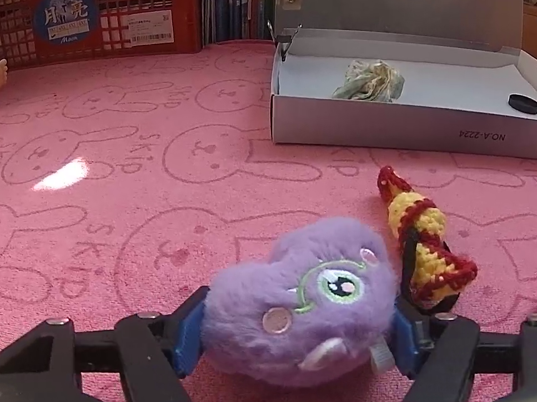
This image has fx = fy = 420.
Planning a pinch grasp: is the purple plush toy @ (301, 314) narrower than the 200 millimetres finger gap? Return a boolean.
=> true
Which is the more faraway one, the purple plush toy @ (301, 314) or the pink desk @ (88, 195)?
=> pink desk
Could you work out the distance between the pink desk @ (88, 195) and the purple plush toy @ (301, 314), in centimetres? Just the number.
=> 17.6
